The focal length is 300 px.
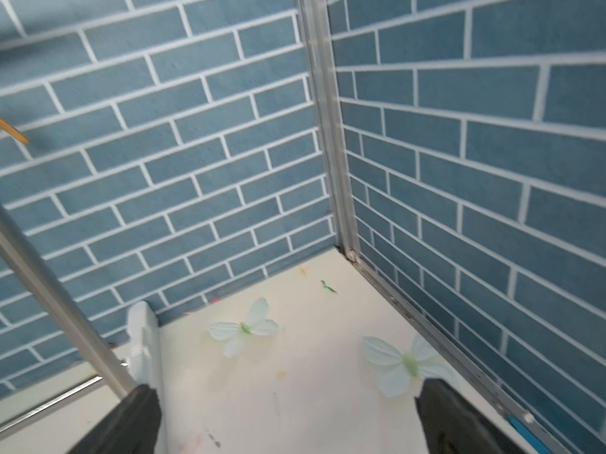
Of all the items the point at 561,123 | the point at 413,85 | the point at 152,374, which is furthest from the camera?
the point at 152,374

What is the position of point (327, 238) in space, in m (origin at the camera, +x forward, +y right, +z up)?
(0.607, 0.046, -0.022)

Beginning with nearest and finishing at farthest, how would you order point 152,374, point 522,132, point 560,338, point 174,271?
point 522,132, point 560,338, point 152,374, point 174,271

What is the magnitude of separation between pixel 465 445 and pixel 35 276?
0.322 metres

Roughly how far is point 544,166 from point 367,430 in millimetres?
281

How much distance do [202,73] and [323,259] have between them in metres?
0.364

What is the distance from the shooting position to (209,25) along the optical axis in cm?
38.2

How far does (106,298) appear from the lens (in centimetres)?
47.9

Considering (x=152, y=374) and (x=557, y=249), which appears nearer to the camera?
(x=557, y=249)

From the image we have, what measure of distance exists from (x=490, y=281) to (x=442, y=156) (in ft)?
0.432

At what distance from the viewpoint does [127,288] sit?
1.599 ft

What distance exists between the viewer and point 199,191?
18.38 inches

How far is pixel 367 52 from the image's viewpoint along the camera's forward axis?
0.373 meters

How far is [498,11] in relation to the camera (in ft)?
0.728

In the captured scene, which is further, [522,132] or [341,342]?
[341,342]

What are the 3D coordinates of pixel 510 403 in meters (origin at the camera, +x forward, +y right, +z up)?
(0.349, 0.226, -0.180)

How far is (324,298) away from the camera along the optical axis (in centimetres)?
50.1

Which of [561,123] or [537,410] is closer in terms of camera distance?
[561,123]

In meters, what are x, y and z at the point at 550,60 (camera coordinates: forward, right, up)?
(0.204, 0.159, 0.101)

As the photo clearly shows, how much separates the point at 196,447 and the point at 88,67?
44.5cm

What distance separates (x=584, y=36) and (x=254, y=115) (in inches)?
14.36

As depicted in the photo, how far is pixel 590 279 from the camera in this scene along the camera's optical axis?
0.235m

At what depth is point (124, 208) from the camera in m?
0.436
